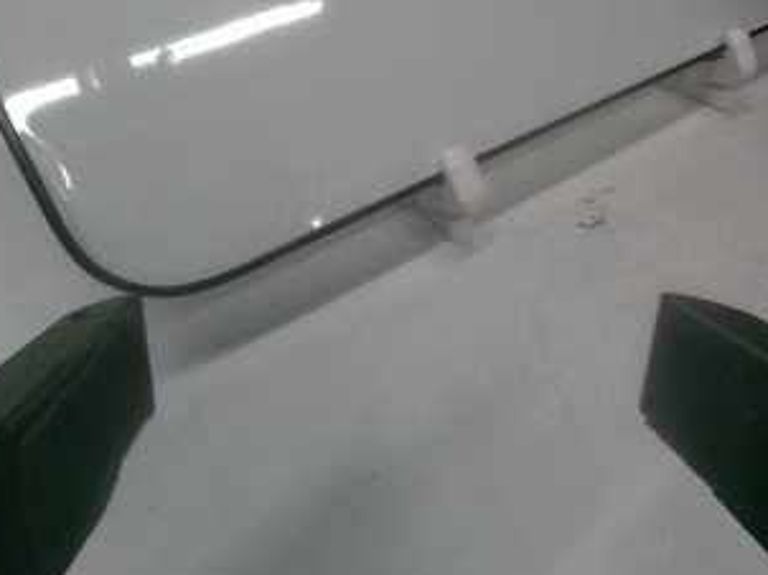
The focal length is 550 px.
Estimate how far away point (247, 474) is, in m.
0.152
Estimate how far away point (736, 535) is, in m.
0.141
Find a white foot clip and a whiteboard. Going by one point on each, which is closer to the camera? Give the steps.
White foot clip: pixel (451, 202), depth ~ 19.6 cm
Whiteboard: pixel (227, 110), depth ~ 16.0 cm
Compare the depths: 16.0 < 19.6
Closer to the camera: whiteboard
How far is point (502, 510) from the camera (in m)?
0.146
